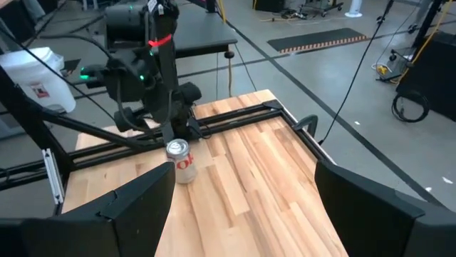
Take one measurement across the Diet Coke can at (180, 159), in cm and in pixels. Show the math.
True size: about 12.8 cm
Endpoints: (174, 139), (188, 182)
Size in the image = sqrt((188 - 174)^2 + (182 - 139)^2) = 45 px
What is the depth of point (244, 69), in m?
2.988
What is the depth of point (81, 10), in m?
4.942
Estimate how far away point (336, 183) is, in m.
0.089
